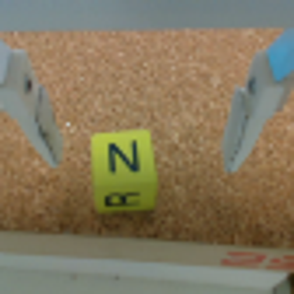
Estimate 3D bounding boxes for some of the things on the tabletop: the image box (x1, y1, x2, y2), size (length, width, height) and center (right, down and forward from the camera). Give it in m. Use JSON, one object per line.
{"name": "yellow letter cube", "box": [91, 130, 158, 214], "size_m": [0.037, 0.035, 0.037], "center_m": [-0.014, 0.016, 0.221]}

